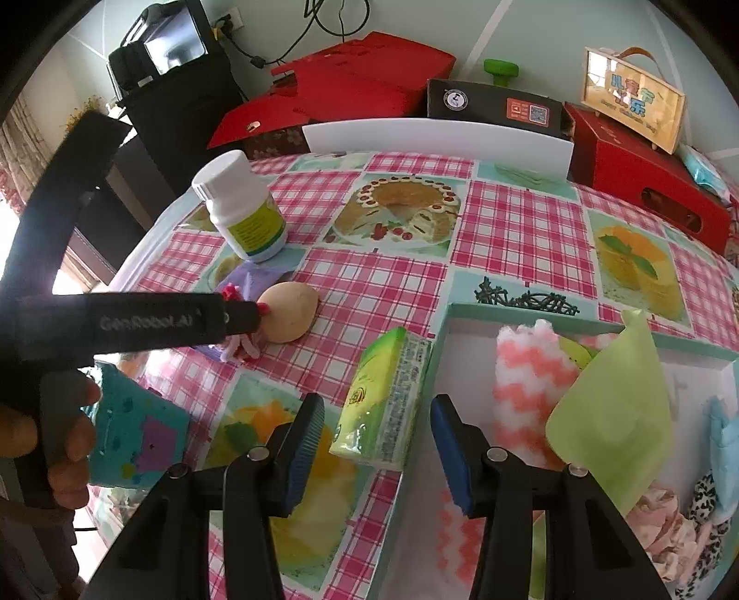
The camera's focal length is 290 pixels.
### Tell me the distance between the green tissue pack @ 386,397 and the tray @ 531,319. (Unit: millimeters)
96 millimeters

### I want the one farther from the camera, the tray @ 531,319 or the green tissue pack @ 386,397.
the tray

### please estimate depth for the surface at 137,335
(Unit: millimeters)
71 millimeters

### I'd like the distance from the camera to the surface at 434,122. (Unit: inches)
11.8 inches

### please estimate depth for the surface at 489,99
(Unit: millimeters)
252 millimeters

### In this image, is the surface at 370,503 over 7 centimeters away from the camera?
yes

